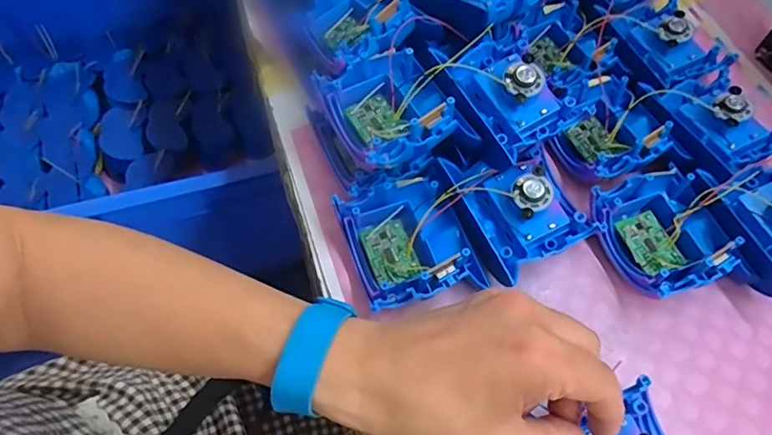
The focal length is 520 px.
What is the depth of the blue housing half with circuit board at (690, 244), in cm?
35.5
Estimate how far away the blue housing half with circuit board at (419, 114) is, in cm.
34.8
